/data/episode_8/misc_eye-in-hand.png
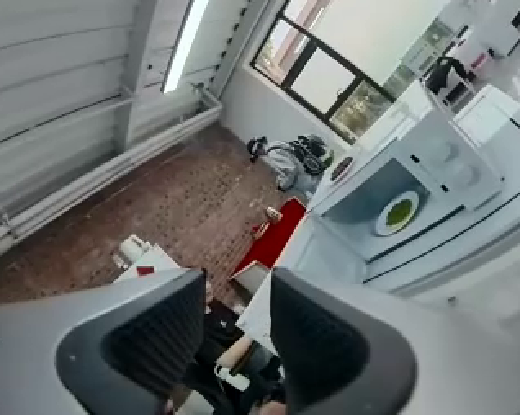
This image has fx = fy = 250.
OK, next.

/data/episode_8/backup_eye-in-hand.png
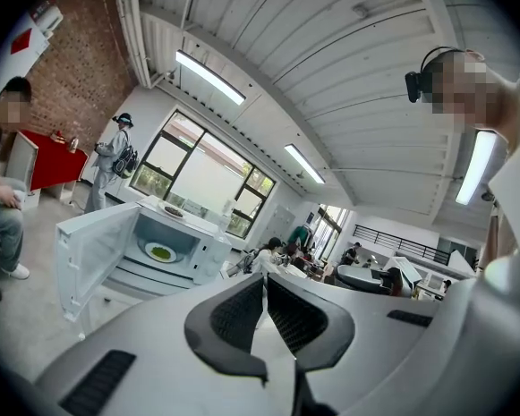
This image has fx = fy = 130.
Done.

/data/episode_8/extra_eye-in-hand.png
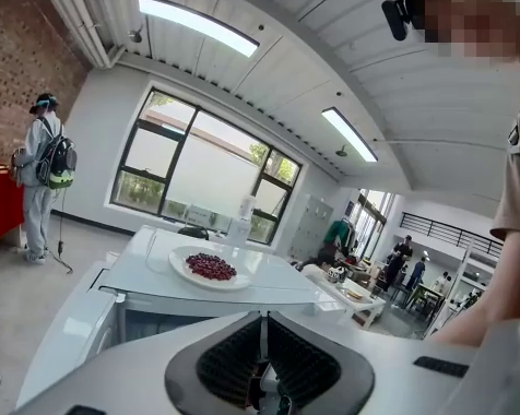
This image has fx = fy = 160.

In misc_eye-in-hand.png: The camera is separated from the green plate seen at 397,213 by 68 centimetres.
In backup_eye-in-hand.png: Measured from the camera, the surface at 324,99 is 137 centimetres away.
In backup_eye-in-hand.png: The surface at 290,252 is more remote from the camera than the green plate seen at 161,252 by 401 centimetres.
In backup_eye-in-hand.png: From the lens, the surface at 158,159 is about 277 centimetres away.
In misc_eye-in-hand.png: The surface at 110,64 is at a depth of 177 centimetres.
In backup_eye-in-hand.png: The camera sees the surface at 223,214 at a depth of 325 centimetres.
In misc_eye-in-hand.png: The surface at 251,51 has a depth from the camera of 332 centimetres.
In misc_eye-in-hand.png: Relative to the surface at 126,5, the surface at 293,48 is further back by 181 centimetres.
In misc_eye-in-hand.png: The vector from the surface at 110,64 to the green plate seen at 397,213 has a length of 245 centimetres.
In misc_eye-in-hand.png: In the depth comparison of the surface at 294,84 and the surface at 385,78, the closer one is the surface at 385,78.
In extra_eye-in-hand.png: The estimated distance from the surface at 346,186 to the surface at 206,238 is 371 centimetres.
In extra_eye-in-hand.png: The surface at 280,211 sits 412 centimetres from the camera.
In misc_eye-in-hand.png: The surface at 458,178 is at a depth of 45 centimetres.
